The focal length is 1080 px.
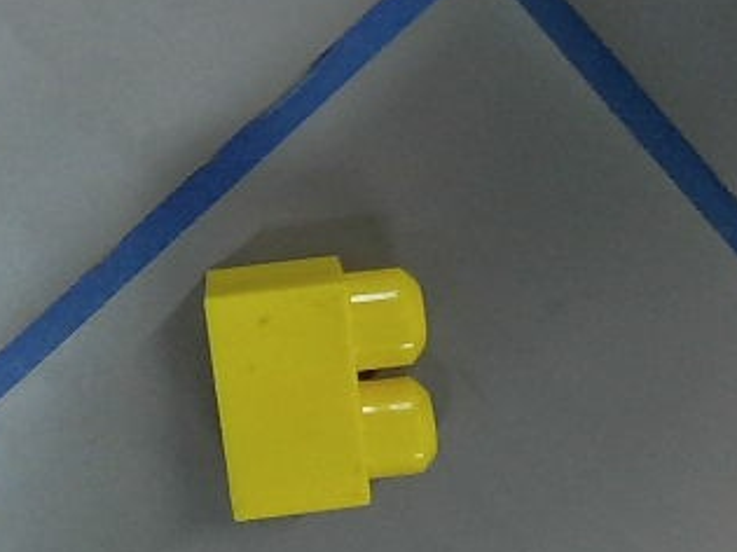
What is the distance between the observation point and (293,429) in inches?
11.16

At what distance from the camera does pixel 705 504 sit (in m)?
0.335

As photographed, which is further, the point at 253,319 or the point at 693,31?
the point at 693,31

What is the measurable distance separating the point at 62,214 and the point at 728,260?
0.188 meters

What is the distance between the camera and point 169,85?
0.288m

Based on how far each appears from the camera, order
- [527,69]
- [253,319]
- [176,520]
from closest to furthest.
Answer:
[253,319] < [527,69] < [176,520]

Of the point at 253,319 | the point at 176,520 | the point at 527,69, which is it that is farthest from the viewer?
the point at 176,520

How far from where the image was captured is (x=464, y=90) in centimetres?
29.7

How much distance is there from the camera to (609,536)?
33.5 cm

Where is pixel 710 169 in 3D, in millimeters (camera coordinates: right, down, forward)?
(94, -30, 308)

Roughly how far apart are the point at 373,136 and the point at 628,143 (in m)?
0.070

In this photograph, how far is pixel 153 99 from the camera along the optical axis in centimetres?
28.9

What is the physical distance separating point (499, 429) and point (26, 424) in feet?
0.450

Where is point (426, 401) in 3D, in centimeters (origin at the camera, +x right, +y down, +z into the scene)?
(1.5, 3.4, 29.6)

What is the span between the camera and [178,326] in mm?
306

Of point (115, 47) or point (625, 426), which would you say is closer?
point (115, 47)

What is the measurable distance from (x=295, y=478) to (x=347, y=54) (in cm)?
11.4

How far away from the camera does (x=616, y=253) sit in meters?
0.313

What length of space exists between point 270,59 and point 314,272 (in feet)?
0.193

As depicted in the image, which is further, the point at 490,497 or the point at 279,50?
the point at 490,497

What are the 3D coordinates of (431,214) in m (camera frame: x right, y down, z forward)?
(0.017, -0.017, 0.305)

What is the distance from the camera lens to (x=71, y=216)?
29.5 centimetres

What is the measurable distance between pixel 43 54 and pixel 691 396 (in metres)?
0.208
